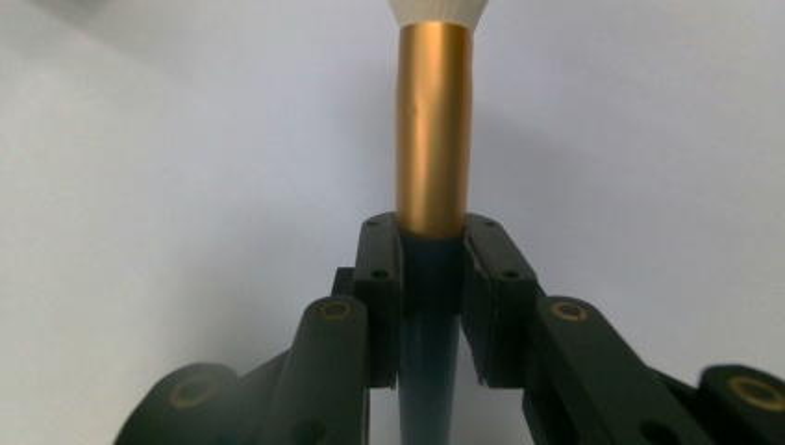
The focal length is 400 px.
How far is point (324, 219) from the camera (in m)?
0.16
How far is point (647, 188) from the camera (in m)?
0.15
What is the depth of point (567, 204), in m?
0.15
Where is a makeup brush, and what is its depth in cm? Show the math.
Location: (437, 23)
Edge pixels: (397, 119), (471, 119)
Span in pixels = 471 - 397 = 74 px
Real span ~ 1.4 cm
Depth = focal length * real span / span in pixels = 400 * 1.4 / 74 = 7.6 cm
